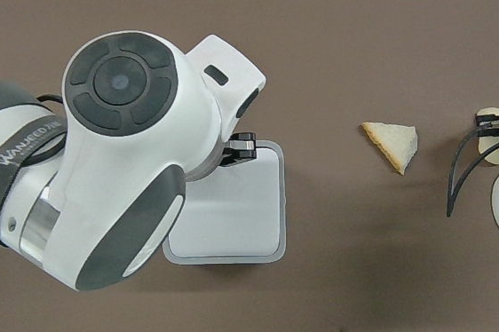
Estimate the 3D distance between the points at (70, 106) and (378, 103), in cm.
59.9
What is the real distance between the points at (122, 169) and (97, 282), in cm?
8.5
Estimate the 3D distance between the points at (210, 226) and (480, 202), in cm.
39.4
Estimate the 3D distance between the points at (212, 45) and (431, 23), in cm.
49.0
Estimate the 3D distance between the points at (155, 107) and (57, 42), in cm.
57.9
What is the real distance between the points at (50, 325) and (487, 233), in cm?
61.9
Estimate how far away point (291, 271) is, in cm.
84.5
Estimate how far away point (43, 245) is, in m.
0.40
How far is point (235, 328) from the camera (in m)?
0.84
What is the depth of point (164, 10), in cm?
88.5
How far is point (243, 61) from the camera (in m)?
0.51
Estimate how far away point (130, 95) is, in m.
0.36
